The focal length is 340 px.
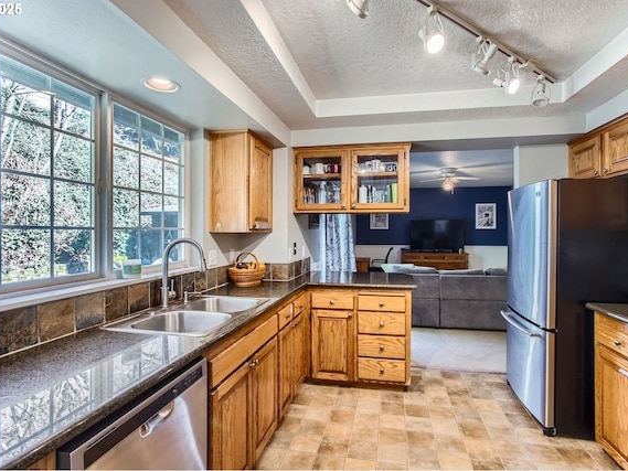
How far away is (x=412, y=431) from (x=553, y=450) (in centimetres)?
82

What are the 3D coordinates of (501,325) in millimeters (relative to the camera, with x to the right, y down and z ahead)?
(2354, 1134, 4153)

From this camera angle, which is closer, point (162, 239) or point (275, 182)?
point (162, 239)

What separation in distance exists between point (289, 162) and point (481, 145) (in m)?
1.75

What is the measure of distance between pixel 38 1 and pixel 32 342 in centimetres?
122

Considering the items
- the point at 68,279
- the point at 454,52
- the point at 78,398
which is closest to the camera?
the point at 78,398

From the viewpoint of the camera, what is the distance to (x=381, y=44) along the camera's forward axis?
191 cm

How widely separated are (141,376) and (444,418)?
2087 millimetres

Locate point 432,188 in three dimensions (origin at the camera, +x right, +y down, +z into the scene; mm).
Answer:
(2719, -1089, 7670)

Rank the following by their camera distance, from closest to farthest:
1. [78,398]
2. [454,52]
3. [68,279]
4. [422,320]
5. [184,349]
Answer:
[78,398]
[184,349]
[68,279]
[454,52]
[422,320]

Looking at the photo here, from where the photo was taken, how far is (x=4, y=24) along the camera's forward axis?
128cm

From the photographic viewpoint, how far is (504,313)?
8.75ft

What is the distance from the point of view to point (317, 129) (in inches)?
121

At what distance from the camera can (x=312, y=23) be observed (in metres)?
1.72

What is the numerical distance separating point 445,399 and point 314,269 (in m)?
1.81

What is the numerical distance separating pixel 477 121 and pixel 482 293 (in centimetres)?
233

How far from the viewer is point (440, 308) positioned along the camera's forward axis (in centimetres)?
432

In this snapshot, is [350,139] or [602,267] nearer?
[602,267]

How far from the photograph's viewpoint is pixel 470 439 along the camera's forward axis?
2085mm

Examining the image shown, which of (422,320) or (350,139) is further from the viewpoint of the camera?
(422,320)

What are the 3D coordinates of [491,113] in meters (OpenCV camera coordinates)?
(1.39, -0.95, 2.59)

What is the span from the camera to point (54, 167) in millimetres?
1598

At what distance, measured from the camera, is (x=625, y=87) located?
2.13m
